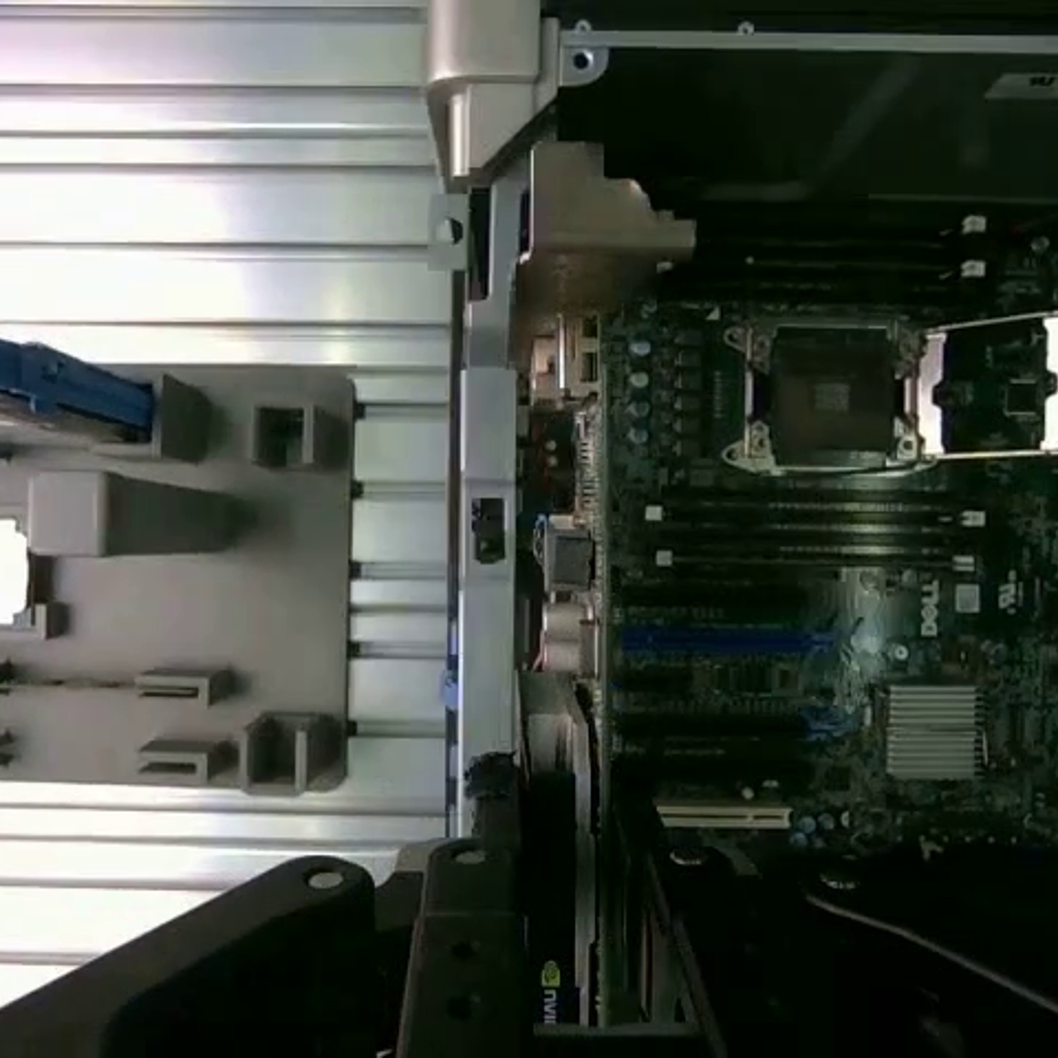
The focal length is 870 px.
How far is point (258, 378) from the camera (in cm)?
43.2
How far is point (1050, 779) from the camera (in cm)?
41.2
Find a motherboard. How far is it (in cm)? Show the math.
Position in the image: (860, 508)
Edge pixels: (842, 847), (856, 311)
Apparent size = sqrt((856 - 842)^2 + (847 - 311)^2) = 536 px
True size ≈ 25.5 cm
Depth = focal length * true size / apparent size = 870 * 25.5 / 536 = 41.4 cm
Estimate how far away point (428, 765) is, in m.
0.432
